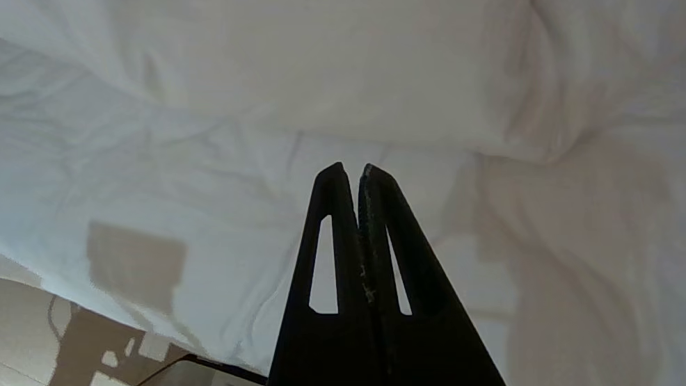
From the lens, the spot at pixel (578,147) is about 41 centimetres away.
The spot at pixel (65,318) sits 108 centimetres from the camera.
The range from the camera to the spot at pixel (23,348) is 108 centimetres.
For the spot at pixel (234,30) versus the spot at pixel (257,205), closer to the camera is the spot at pixel (234,30).
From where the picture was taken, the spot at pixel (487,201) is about 41 centimetres away.
